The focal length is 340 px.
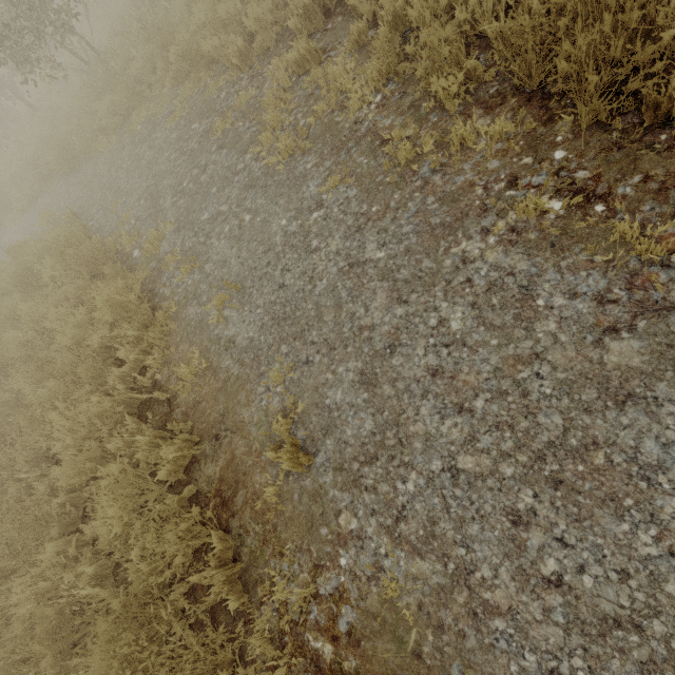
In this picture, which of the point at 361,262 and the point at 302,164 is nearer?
the point at 361,262

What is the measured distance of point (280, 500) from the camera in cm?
275

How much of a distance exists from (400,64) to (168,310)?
416cm

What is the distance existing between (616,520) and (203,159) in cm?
694

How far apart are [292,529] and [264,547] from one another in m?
0.31

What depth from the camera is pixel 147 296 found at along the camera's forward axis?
4820 millimetres

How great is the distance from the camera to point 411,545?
2.15 metres

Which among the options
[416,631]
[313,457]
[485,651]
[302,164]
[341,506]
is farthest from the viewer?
[302,164]

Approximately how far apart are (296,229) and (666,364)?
3.35 m

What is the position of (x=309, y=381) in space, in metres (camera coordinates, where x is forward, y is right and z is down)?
(3.02, -0.25, 0.39)

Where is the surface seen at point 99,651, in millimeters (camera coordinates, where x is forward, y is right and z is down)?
(2258, -1591, 2099)

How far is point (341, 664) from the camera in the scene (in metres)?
2.12

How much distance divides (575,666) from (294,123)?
228 inches

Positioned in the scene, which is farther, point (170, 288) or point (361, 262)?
point (170, 288)

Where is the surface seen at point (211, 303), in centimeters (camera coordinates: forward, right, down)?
(424, -158, -43)

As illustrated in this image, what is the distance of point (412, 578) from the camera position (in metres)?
2.08

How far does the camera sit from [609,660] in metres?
1.57

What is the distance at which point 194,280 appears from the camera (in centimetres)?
464

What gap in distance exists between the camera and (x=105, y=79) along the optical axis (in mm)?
10078

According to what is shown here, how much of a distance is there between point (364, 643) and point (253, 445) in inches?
64.7

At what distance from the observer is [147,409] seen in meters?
4.14

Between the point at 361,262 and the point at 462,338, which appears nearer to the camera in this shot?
the point at 462,338

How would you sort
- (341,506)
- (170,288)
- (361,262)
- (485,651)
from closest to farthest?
(485,651) < (341,506) < (361,262) < (170,288)
